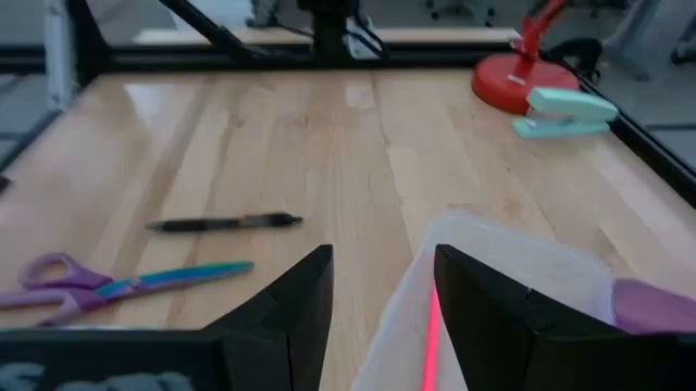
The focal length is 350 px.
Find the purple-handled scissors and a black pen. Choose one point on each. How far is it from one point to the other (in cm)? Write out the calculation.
Purple-handled scissors: pixel (85, 289), depth ~ 27.0 cm
Black pen: pixel (272, 218), depth ~ 32.9 cm
Offset in the image plane ~ 14.2 cm
Depth offset = 32.9 - 27.0 = 5.9 cm
Straight-line distance = sqrt(offset in the image plane**2 + depth offset**2) = sqrt(14.2**2 + 5.9**2) = 15.4 cm
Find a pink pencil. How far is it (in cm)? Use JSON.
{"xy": [433, 322], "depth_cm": 26.2}
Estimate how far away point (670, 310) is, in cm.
24.7
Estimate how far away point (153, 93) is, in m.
0.50
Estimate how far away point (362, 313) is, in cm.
26.8
